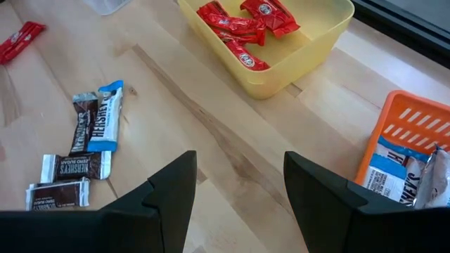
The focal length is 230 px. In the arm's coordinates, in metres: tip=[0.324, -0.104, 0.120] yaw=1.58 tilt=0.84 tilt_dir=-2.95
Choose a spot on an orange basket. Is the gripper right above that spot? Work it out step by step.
Orange basket: at (413, 124)
Spot straight below the gripper: (259, 201)
Offset right in the image: about 0.139 m
Offset up in the image: about 0.058 m
Image right, in the arm's axes = (cos(yaw), sin(yaw)) = (cos(1.58), sin(1.58)) = (-0.009, 1.000)
Image up, in the arm's axes = (-sin(yaw), cos(yaw)) = (-1.000, -0.009)
Move = offset right * image right + offset up * image up = 0.139 * (-0.009, 1.000) + 0.058 * (-1.000, -0.009) = (-0.059, 0.138) m
New position = tip + move = (0.324, -0.104) + (-0.059, 0.138) = (0.265, 0.034) m
Distance to move = sqrt((-0.059)^2 + 0.138^2) = 0.150 m
Lined up (within 0.02 m)? 0.150 >= 0.02, so no
